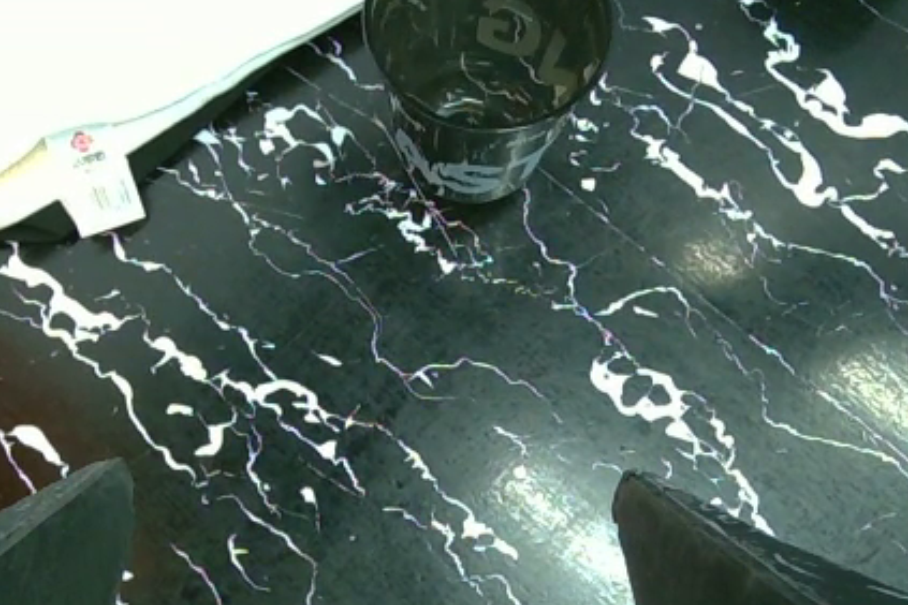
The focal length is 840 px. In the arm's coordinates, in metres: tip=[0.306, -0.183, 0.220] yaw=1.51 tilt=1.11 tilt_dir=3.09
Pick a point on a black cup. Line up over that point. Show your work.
Black cup: pixel (488, 22)
Going straight down, the gripper lands at: (397, 551)
Gap right in the picture ≈ 0.038 m
Gap up in the picture ≈ 0.219 m
Picture right, in the arm's axes = (cos(yaw), sin(yaw)) = (cos(1.51), sin(1.51)) = (0.061, 0.998)
Picture up, in the arm's axes = (-sin(yaw), cos(yaw)) = (-0.998, 0.061)
Move = gap right × picture right + gap up × picture up = 0.038 × (0.061, 0.998) + 0.219 × (-0.998, 0.061) = (-0.216, 0.051) m
Goal = tip + move = (0.306, -0.183) + (-0.216, 0.051) = (0.090, -0.132) m
Distance to move = √((-0.216)² + 0.051²) = 0.222 m
Lined up before the move (within 0.02 m)? 0.222 ≥ 0.02, so no
